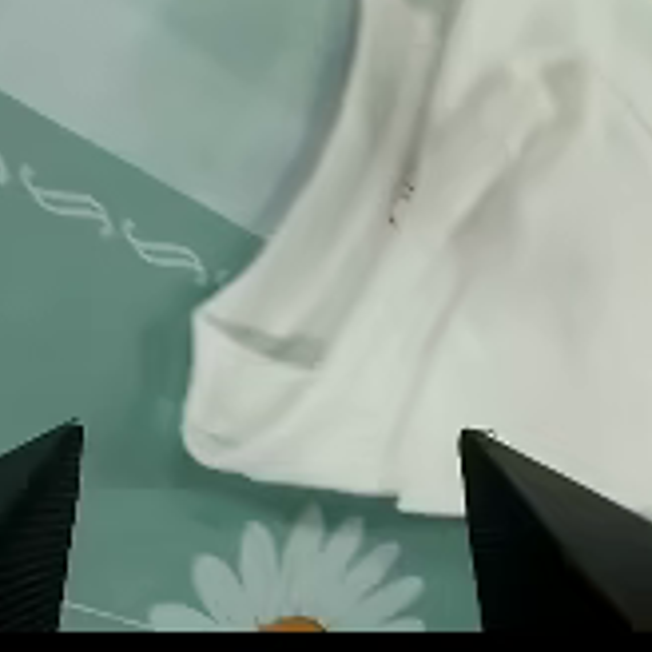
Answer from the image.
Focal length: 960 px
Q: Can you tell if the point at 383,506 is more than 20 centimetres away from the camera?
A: Yes.
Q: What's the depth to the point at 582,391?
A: 39.6 centimetres.
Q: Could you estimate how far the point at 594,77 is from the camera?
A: 35.9 centimetres.
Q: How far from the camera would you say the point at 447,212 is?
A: 34.2 centimetres.
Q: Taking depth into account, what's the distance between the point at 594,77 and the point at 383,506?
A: 17.8 centimetres.
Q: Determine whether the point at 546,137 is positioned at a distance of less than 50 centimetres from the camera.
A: Yes.
